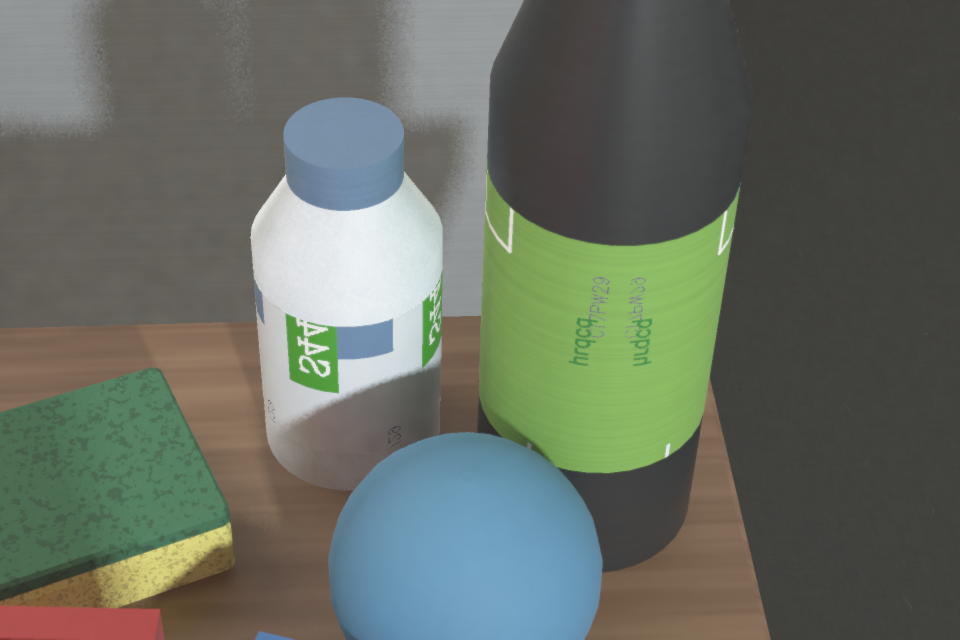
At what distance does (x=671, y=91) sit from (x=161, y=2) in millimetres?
504

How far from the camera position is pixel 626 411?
0.43 metres

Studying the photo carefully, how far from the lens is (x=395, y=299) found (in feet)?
1.47

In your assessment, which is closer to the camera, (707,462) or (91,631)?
(91,631)

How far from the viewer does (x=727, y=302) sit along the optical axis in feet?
6.34

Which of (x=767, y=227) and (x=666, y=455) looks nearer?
(x=666, y=455)

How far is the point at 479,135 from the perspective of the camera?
0.89m

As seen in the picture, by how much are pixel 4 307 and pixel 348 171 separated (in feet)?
1.87

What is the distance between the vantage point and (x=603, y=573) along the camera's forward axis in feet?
1.54

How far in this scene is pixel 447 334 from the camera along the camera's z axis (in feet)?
1.76

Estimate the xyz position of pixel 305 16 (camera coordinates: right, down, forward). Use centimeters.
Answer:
(-8.3, -14.5, 83.8)

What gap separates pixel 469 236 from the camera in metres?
0.94

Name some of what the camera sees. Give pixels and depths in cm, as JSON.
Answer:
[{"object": "bottle", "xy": [347, 296], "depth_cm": 44.1}]

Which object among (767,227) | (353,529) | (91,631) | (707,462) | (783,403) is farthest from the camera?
(767,227)

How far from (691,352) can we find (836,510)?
133.1cm

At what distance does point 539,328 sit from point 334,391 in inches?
2.86

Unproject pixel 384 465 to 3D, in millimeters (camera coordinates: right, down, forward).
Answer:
(-23, 35, 420)

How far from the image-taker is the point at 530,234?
40.0 centimetres
